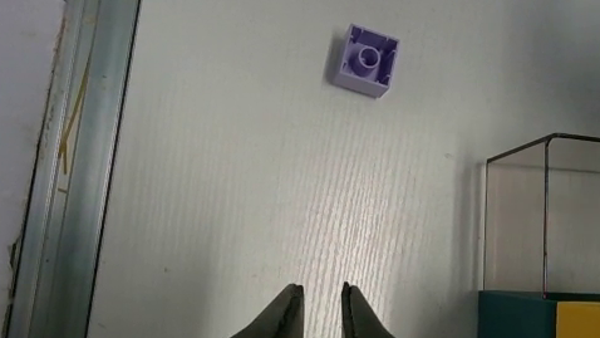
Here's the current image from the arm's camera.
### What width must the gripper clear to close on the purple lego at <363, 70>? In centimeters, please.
3.2 centimeters

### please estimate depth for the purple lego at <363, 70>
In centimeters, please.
29.6 centimeters

